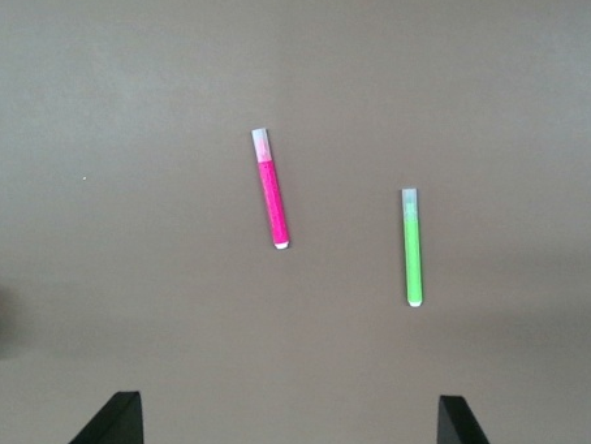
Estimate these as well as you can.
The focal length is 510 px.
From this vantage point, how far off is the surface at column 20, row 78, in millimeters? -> 576 millimeters
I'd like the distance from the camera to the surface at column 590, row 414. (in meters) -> 0.564 meters
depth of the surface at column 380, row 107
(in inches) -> 21.3 inches
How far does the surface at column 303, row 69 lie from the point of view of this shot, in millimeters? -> 545 millimeters
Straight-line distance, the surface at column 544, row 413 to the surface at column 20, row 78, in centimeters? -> 71.0 centimeters
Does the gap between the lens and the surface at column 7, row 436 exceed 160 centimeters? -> No
